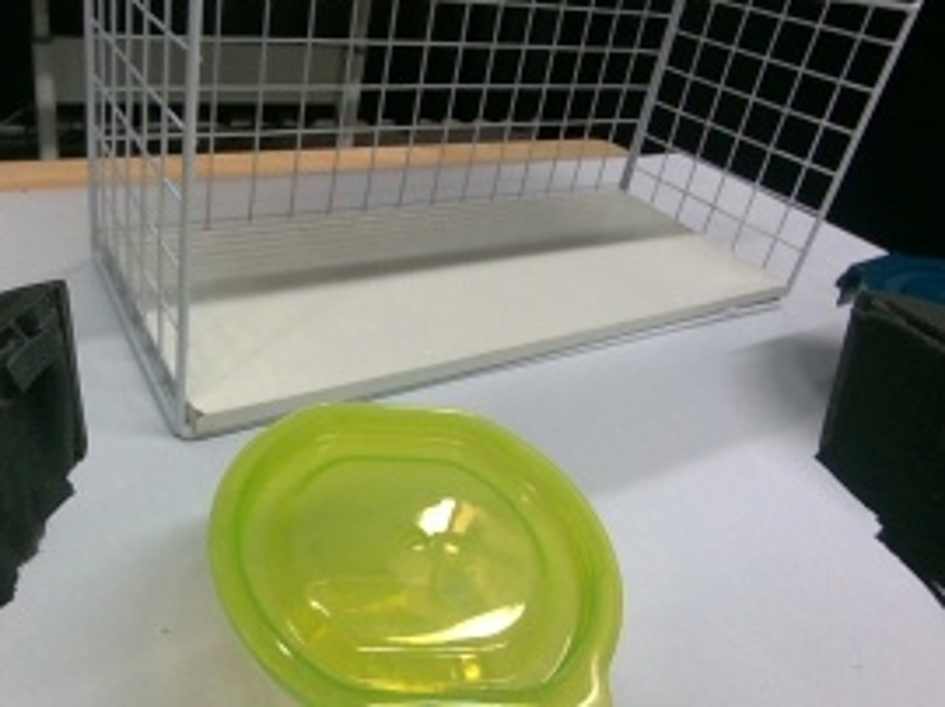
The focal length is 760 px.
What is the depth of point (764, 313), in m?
0.477
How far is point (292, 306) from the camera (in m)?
0.374
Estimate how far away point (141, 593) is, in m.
0.238
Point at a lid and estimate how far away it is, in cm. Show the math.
Location: (414, 568)
Opposite edges: (211, 556), (610, 556)
Apparent span = 610 - 211 = 399 px
Actual span ~ 10.2 cm
Depth = focal length * actual span / apparent span = 760 * 10.2 / 399 = 19.4 cm
